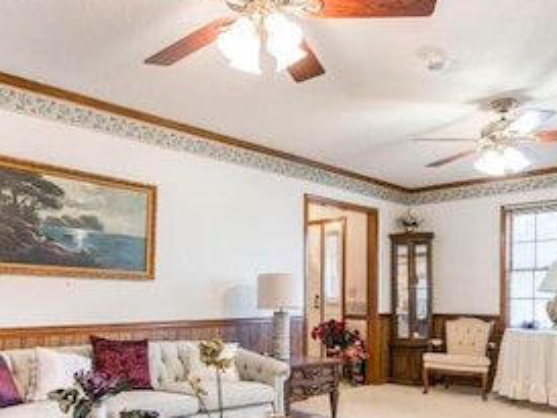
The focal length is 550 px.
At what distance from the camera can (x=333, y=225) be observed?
25.0ft

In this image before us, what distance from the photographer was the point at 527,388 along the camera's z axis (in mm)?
5395

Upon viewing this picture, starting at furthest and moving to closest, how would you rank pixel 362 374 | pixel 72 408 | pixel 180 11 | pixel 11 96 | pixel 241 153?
pixel 362 374 → pixel 241 153 → pixel 11 96 → pixel 180 11 → pixel 72 408

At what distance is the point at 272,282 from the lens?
4.83 metres

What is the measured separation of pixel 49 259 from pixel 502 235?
16.5 feet

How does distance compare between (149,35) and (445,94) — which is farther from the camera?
(445,94)

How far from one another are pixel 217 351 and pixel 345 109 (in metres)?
2.42

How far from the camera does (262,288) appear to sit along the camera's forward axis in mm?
4849

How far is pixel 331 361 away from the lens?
4.88m

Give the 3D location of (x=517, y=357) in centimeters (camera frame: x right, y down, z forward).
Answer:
(245, 156, 555)

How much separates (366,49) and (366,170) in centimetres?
309

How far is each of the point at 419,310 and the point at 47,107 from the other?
4.89 metres

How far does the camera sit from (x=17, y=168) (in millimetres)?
3707

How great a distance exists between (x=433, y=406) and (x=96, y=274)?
11.5 ft

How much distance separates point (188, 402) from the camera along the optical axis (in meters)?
3.42

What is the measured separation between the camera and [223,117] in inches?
180

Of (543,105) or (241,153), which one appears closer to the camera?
(543,105)

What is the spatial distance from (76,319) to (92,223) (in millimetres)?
726

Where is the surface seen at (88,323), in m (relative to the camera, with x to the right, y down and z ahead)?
(-1.44, 0.88, 4.00)

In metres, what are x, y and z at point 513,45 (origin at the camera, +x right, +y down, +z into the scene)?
(1.30, -0.88, 3.28)

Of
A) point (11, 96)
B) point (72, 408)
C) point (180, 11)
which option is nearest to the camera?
point (72, 408)

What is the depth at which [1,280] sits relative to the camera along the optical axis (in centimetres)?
357

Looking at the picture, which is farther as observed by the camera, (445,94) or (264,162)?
(264,162)
